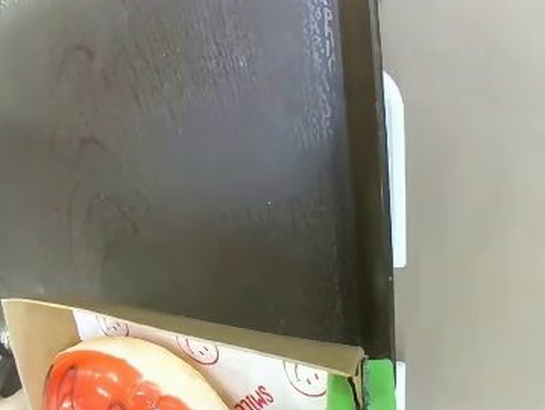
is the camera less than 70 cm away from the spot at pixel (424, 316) yes
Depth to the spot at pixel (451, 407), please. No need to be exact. 52 cm
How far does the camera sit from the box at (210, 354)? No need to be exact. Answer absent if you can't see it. 16 cm
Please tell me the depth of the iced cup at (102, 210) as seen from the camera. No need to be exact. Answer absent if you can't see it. absent
